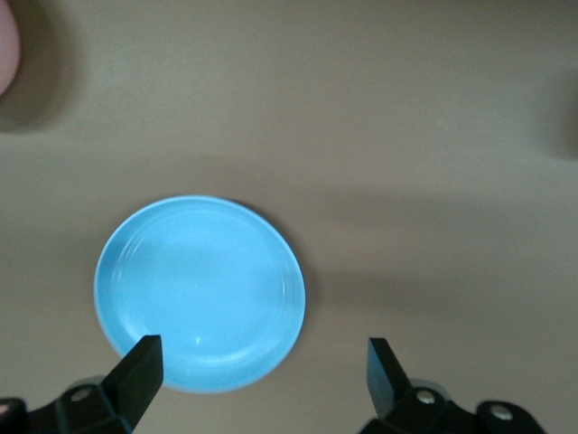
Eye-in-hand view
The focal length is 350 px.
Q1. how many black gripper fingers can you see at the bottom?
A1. two

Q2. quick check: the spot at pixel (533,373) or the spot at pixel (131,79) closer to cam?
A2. the spot at pixel (131,79)

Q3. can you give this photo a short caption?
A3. blue plate below a robot gripper

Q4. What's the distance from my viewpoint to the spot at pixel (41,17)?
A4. 299 millimetres

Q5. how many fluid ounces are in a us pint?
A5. there are 16 fluid ounces in a us pint.

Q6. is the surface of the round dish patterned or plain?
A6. plain and glossy

